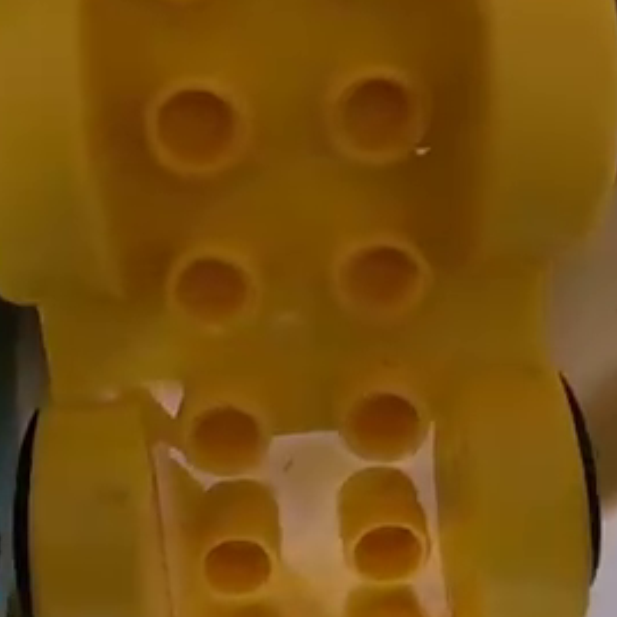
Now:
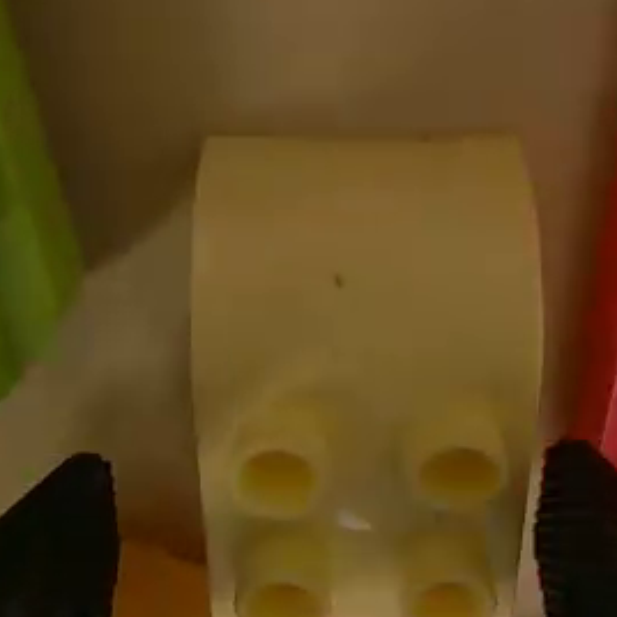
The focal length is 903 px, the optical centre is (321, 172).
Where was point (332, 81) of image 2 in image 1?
out of view
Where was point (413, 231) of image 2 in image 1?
out of view
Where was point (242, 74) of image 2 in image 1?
out of view
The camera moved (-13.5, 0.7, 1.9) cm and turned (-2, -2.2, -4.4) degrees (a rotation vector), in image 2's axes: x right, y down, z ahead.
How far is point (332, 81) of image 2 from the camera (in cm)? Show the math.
Same point in image 1: out of view, so can't triangulate
Estimated depth ≈ 9.2 cm
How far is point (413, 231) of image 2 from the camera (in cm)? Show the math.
Same point in image 1: out of view, so can't triangulate
Estimated depth ≈ 8.3 cm
